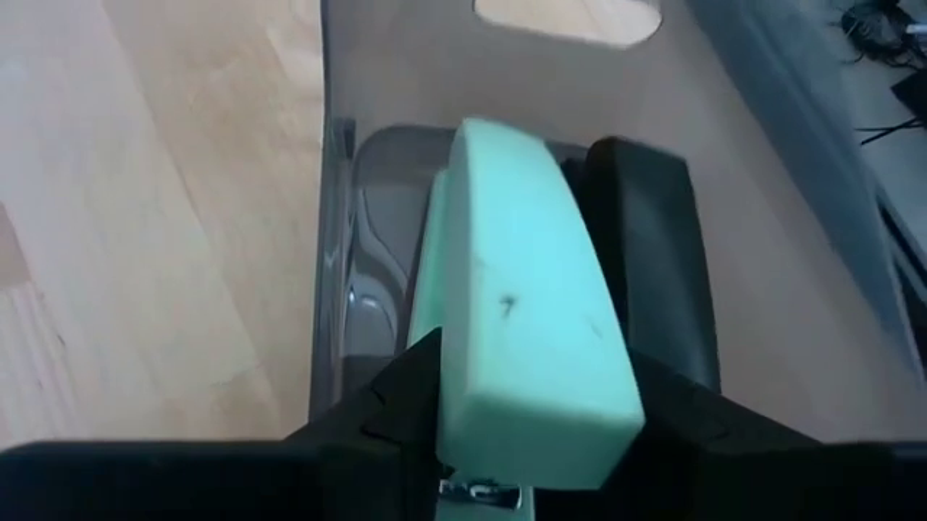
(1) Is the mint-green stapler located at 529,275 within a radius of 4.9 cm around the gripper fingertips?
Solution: yes
